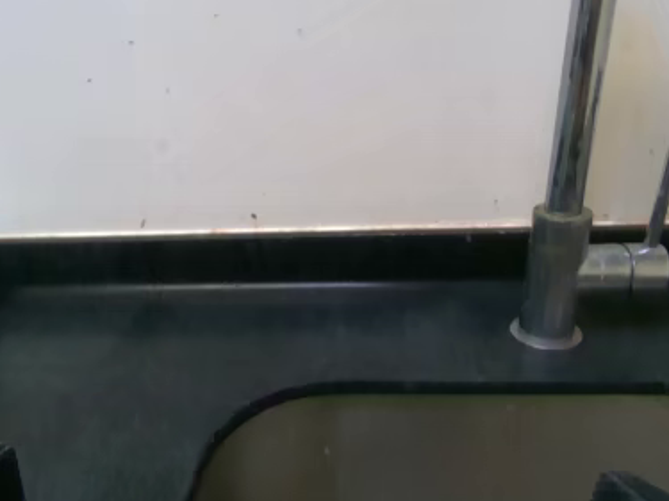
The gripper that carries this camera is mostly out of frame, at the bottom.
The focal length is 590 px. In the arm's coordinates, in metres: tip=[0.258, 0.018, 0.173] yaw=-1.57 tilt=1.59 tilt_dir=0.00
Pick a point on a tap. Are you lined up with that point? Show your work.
Tap: at (575, 154)
Where the gripper would land, going straight down: below the image
Error right in the image ≈ 0.169 m
Error up in the image ≈ 0.315 m
Image right, in the arm's axes = (cos(yaw), sin(yaw)) = (cos(-1.57), sin(-1.57)) = (0.001, -1.000)
Image up, in the arm's axes = (-sin(yaw), cos(yaw)) = (1.000, 0.001)
Move = error right × image right + error up × image up = 0.169 × (0.001, -1.000) + 0.315 × (1.000, 0.001) = (0.315, -0.169) m
New position = tip + move = (0.258, 0.018) + (0.315, -0.169) = (0.573, -0.151) m
Length of the move = √(0.315² + (-0.169)²) = 0.357 m
Lined up (within 0.02 m)? 0.357 ≥ 0.02, so no
